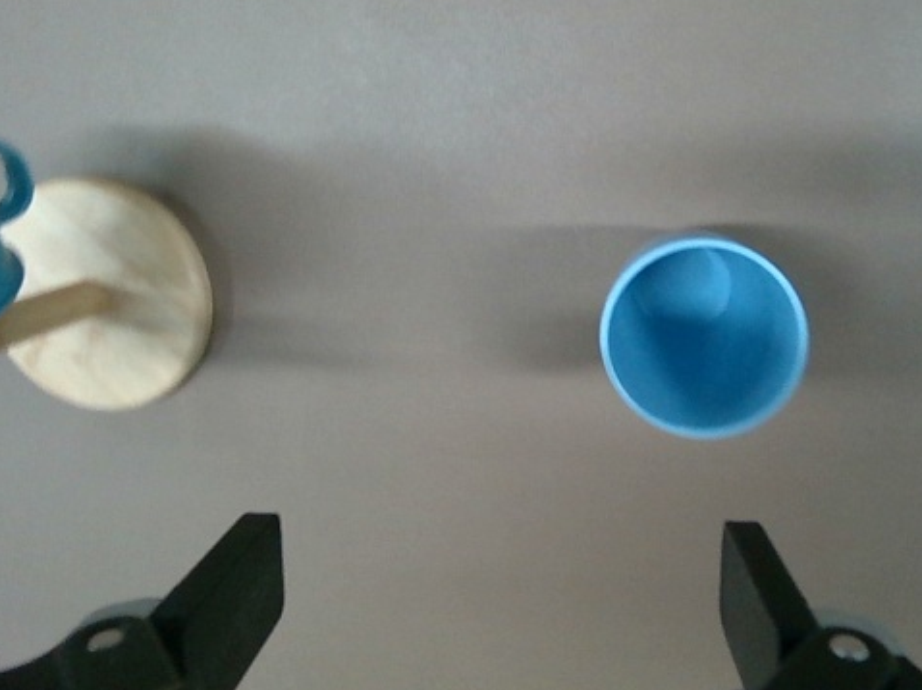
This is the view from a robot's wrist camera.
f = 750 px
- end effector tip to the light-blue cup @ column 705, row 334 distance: 24.2 centimeters.
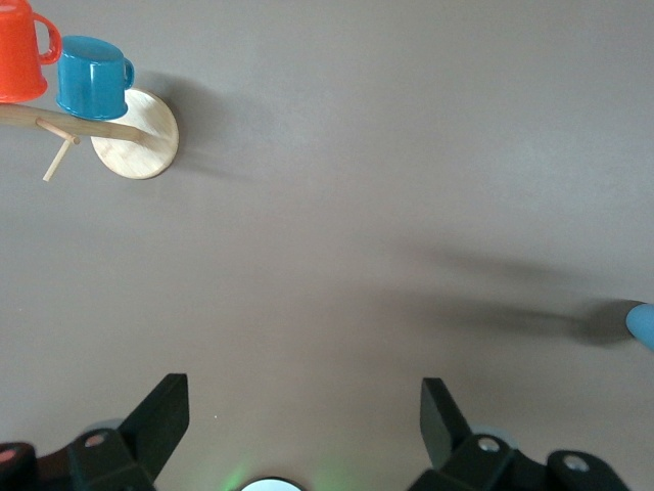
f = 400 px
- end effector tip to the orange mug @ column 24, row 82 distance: 36.5 centimeters.
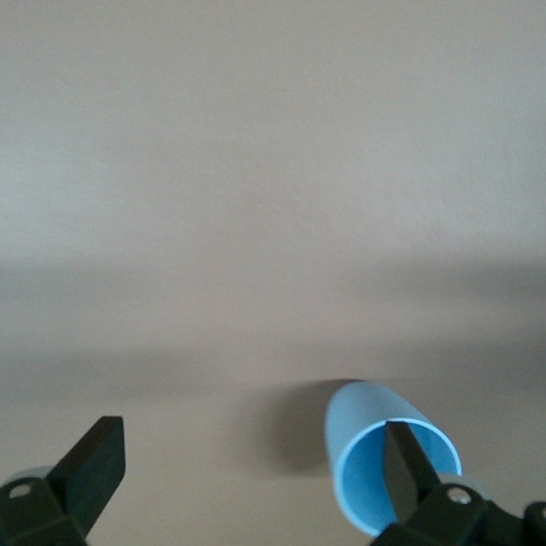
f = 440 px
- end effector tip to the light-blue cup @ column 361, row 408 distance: 14.7 centimeters.
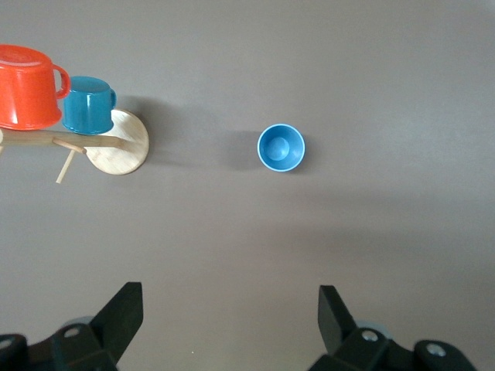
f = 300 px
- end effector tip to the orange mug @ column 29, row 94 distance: 32.5 centimeters.
